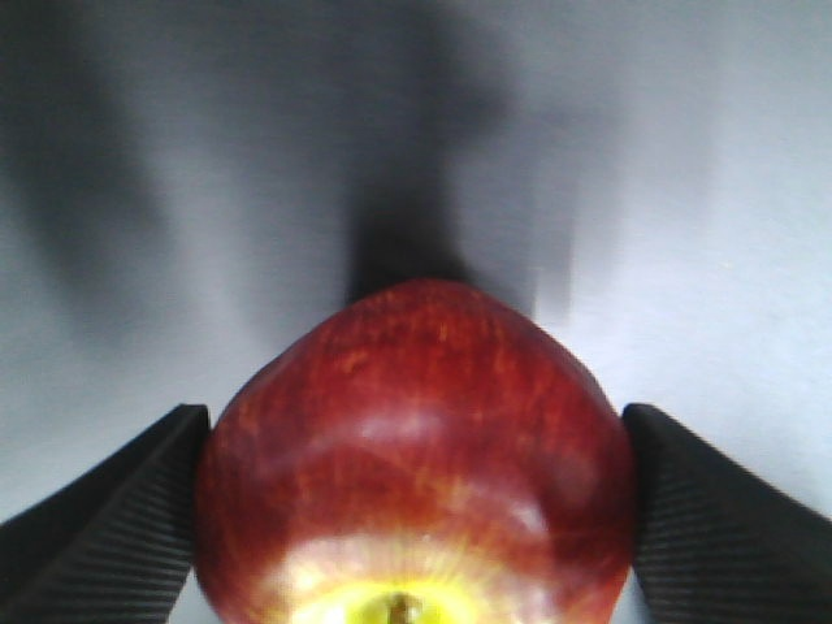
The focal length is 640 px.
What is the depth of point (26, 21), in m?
0.149
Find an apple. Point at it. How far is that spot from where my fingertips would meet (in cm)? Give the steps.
Where the fingertips would meet: pixel (415, 458), depth ≈ 12.0 cm
Apple: pixel (423, 467), depth ≈ 9.1 cm
Ahead = object depth − fingertip depth = 9.1 − 12.0 = -2.9 cm
Right of the fingertips ≈ 0.1 cm
Down from the fingertips ≈ -0.6 cm
Distance = √(ahead² + right² + down²) = √((-2.9)² + 0.1² + (-0.6)²) = 3.0 cm
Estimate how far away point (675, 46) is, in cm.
14.7
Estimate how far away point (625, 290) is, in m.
0.169
